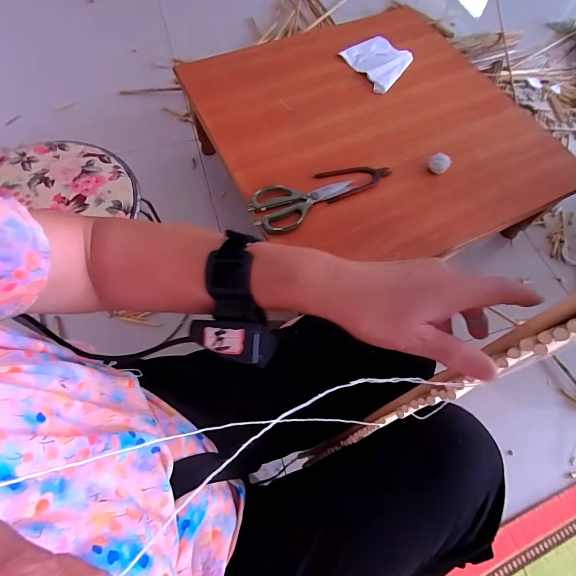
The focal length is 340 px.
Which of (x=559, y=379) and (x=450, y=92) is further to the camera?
(x=450, y=92)

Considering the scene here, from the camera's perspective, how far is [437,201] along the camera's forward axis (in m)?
0.67

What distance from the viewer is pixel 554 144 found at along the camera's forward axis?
0.72m

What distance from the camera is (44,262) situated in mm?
237

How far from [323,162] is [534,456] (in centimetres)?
72.7

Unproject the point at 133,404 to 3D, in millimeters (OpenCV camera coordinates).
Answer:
(-138, 104, 301)

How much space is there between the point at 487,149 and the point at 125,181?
727 millimetres

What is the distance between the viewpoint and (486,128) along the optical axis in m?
0.74

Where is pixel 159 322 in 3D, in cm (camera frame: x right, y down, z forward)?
(-28.8, 7.7, 75.7)

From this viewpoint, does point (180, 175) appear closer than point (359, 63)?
No

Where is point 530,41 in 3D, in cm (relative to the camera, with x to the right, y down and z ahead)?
(91.9, -93.4, 128.1)

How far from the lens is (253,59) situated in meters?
0.82

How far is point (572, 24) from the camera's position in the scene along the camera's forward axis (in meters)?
1.36

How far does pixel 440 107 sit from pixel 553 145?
25.1 centimetres

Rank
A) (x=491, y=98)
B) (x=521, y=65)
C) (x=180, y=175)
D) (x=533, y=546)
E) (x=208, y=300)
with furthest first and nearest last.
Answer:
(x=521, y=65)
(x=180, y=175)
(x=491, y=98)
(x=533, y=546)
(x=208, y=300)

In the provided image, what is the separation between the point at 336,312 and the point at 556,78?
1.52 metres

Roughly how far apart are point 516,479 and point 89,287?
31.75 inches

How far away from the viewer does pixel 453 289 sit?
216mm

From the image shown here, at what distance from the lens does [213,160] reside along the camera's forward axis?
3.292ft

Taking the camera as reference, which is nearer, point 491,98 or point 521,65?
point 491,98

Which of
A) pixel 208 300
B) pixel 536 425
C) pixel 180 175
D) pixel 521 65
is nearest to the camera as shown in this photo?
pixel 208 300

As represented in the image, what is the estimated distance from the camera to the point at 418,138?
72.8 centimetres

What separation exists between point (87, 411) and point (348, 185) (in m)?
0.57
